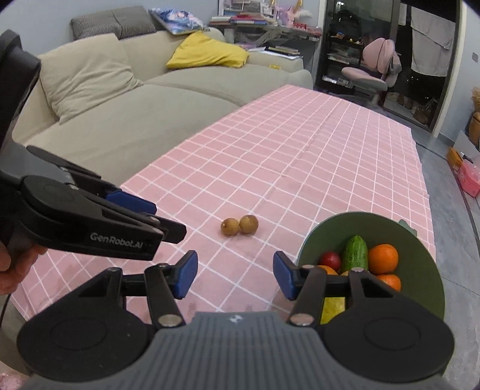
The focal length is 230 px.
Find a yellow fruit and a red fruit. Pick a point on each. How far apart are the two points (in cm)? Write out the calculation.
Yellow fruit: at (230, 226), depth ≈ 30.4 cm
Red fruit: at (330, 259), depth ≈ 24.8 cm
Offset in the image plane ≈ 12.6 cm
Depth offset = 30.4 − 24.8 = 5.6 cm
Straight-line distance = √(offset in the image plane² + depth offset²) = √(12.6² + 5.6²) = 13.8 cm
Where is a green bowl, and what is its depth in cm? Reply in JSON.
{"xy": [417, 271], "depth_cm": 20.6}
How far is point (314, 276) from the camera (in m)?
0.09
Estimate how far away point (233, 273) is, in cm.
27.6
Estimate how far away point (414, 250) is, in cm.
21.5
